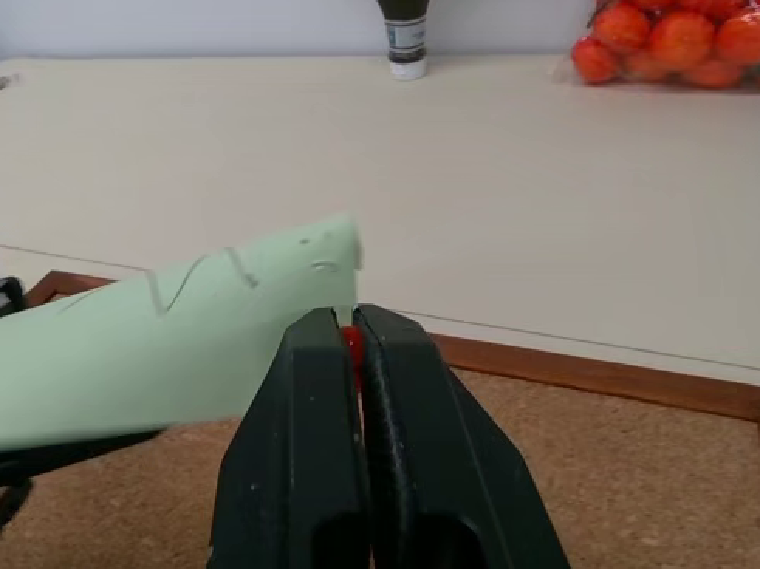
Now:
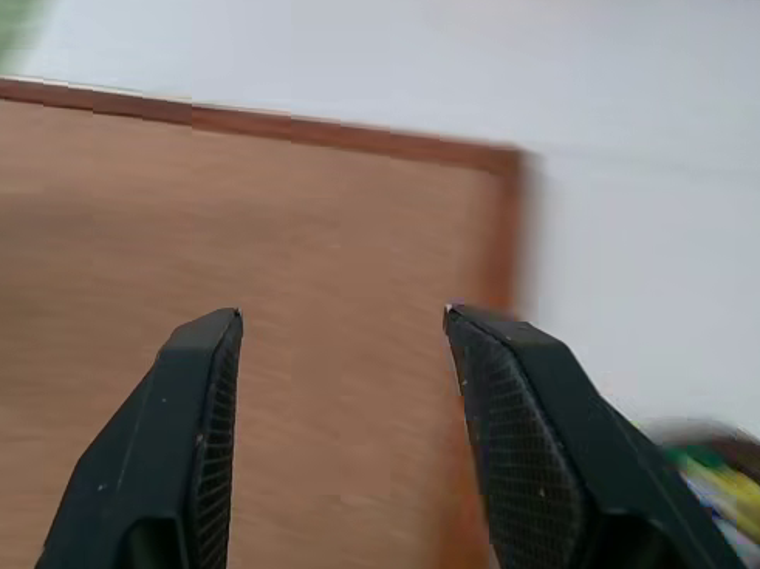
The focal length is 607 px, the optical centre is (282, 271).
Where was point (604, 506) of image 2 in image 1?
on the gripper
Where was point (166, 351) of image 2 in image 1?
on the gripper
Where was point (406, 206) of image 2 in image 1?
[655, 474]
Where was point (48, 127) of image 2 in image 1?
hidden
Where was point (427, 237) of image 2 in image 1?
[699, 526]
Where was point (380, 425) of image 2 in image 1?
out of view
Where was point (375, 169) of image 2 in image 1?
[600, 415]
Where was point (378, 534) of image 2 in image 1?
out of view
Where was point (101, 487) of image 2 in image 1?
on the gripper
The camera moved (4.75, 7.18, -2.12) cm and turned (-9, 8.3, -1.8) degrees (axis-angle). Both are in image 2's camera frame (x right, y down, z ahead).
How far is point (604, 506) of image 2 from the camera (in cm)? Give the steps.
Same point in image 1: it moves with the camera, so can't triangulate
Depth ≈ 5.7 cm
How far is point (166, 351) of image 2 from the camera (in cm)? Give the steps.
Same point in image 1: it moves with the camera, so can't triangulate
Depth ≈ 8.0 cm
